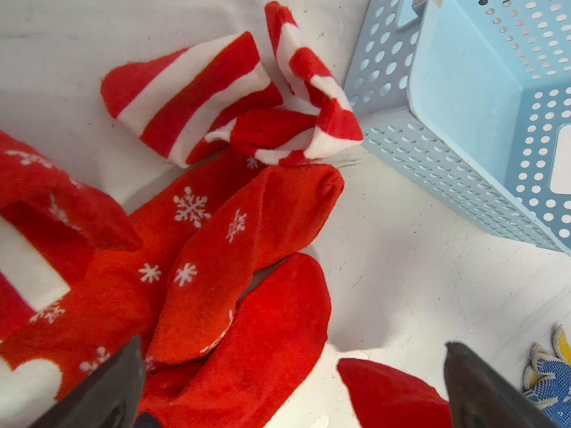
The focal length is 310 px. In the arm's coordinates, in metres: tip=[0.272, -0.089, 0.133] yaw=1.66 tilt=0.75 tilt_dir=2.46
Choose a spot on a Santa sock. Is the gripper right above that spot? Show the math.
Santa sock: at (201, 306)
Spot straight below the gripper: (226, 303)
Error right in the picture ≈ -0.009 m
Error up in the picture ≈ -0.002 m
Picture right, in the arm's axes = (cos(yaw), sin(yaw)) = (cos(1.66), sin(1.66)) = (-0.089, 0.996)
Picture up, in the arm's axes = (-sin(yaw), cos(yaw)) = (-0.996, -0.089)
Move = error right × picture right + error up × picture up = -0.009 × (-0.089, 0.996) + (-0.002) × (-0.996, -0.089) = (0.003, -0.009) m
Goal = tip + move = (0.272, -0.089) + (0.003, -0.009) = (0.275, -0.098) m
Distance to move = √(0.003² + (-0.009)²) = 0.009 m
Lined up (within 0.02 m)? 0.009 < 0.02, so yes
